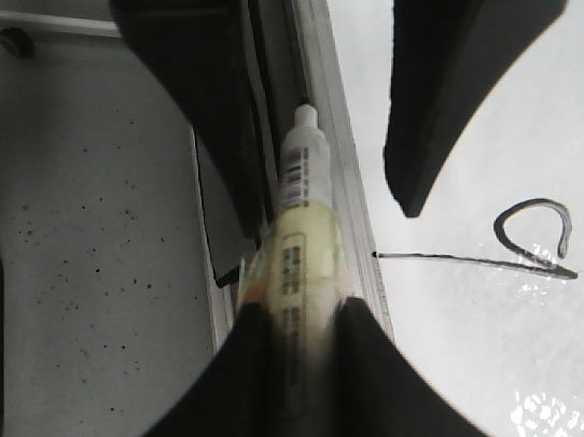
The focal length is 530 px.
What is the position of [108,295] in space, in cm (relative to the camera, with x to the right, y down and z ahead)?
(-35.3, 14.8, 103.0)

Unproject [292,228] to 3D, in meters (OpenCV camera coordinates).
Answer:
(0.000, 0.002, 0.123)

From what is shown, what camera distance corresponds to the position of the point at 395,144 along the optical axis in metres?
0.14

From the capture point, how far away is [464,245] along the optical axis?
0.27 m

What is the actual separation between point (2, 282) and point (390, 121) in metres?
0.99

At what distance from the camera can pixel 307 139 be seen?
5.88 inches

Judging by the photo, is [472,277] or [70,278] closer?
[472,277]

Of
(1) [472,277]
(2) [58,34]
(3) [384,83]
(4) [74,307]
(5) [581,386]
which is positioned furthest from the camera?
(2) [58,34]

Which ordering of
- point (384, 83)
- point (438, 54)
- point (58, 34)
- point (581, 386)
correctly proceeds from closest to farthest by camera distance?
point (438, 54) → point (581, 386) → point (384, 83) → point (58, 34)

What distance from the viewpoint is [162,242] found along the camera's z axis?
109.6 centimetres

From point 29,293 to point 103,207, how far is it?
0.21 m

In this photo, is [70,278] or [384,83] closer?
[384,83]

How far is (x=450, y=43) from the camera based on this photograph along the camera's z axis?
0.10m

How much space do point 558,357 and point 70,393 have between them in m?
0.92

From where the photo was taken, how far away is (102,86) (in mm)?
1138

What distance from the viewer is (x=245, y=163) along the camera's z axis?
0.403 ft

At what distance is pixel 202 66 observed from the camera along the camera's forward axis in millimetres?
98

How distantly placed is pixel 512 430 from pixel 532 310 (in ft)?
0.18

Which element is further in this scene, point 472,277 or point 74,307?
point 74,307

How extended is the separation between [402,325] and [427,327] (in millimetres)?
13

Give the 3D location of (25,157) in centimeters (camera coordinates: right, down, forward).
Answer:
(-52.3, -12.0, 104.3)

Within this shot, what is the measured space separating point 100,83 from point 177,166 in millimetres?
241

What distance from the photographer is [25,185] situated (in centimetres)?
102.9
